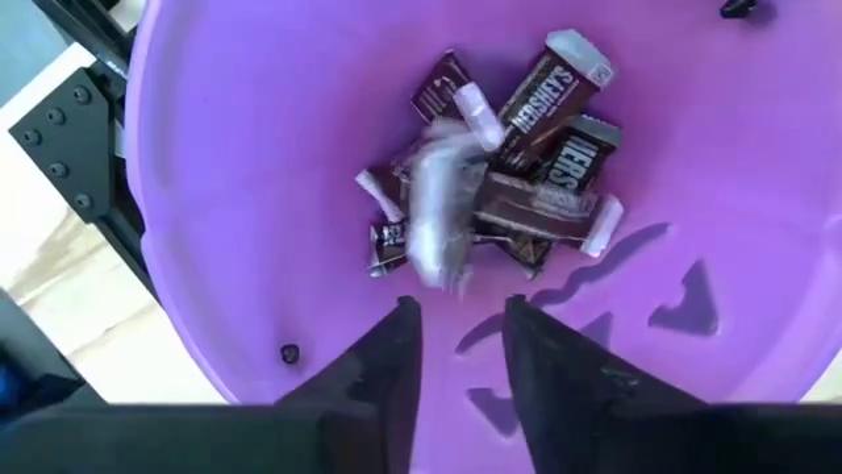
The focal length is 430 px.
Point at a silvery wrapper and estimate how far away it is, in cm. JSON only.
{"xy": [449, 163], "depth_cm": 17.9}
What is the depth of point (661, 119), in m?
0.161
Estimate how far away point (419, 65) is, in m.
0.192
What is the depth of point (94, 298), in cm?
28.3
